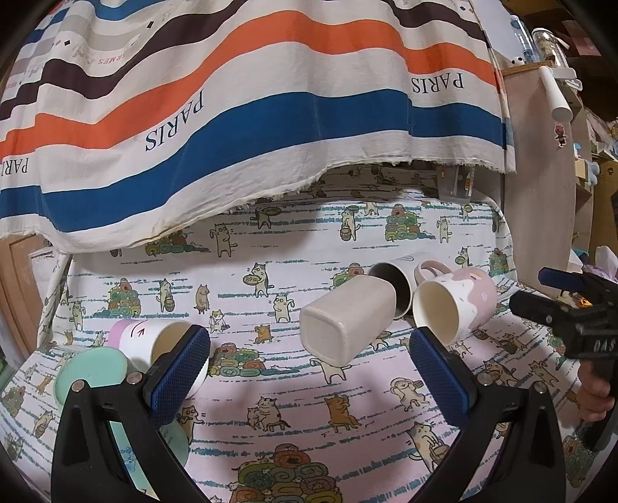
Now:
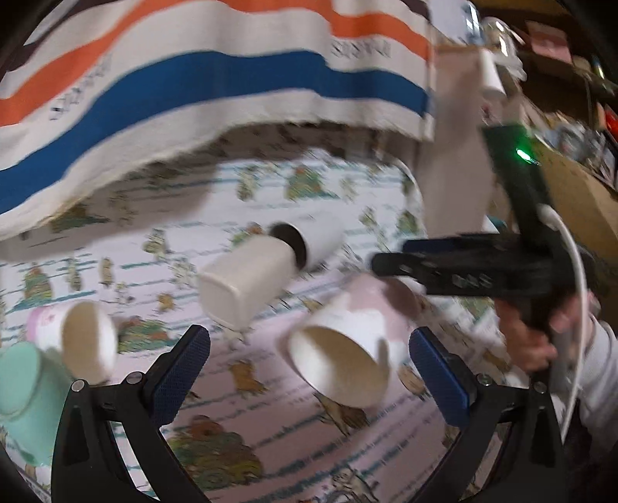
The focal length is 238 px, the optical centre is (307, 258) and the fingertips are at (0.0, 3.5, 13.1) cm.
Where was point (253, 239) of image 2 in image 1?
[354, 278]
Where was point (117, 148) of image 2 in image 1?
[224, 182]
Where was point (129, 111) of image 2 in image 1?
[235, 147]
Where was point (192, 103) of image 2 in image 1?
[299, 144]
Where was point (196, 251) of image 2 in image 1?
[297, 288]
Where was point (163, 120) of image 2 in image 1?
[271, 158]
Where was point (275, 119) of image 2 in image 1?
[372, 159]
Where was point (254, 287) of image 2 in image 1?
[359, 324]
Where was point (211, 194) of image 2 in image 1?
[313, 233]
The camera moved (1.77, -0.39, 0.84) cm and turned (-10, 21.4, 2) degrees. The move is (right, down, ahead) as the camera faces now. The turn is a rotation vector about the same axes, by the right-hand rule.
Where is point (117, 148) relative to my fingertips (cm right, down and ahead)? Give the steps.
Match in image 1: (224, 182)
Lens distortion: too large to triangulate
Depth ~ 15.6 cm
Right of the camera ~ -18.4 cm
Down from the camera ~ -10.7 cm
From the fingertips = (right, down, depth) - fingertips = (-18.4, -10.7, 15.6) - (0.0, 3.5, 13.1) = (-18.4, -14.2, 2.5) cm
If I closed now, would that point be between the fingertips? no
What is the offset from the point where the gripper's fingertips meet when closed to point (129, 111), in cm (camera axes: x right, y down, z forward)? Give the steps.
Match in image 1: (235, 147)
Lens distortion: too large to triangulate
Depth ~ 14.5 cm
Right of the camera ~ -17.0 cm
Down from the camera ~ -14.1 cm
From the fingertips = (right, down, depth) - fingertips = (-17.0, -14.1, 14.5) - (0.0, 3.5, 13.1) = (-17.0, -17.6, 1.4) cm
If I closed now, would that point be between the fingertips? no
